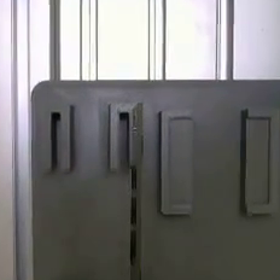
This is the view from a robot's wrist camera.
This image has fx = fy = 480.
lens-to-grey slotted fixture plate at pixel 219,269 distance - 10.8 inches.
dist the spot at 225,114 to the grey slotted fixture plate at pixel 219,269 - 3.5 inches.
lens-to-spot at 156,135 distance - 10.7 inches.
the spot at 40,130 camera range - 9.8 inches.
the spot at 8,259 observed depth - 10.7 inches.
